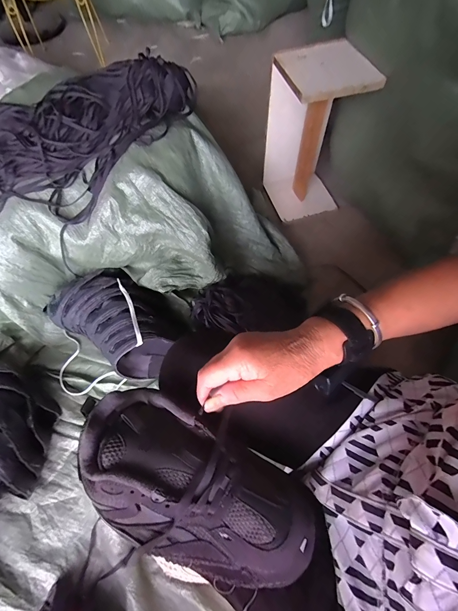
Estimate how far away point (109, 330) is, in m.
0.675
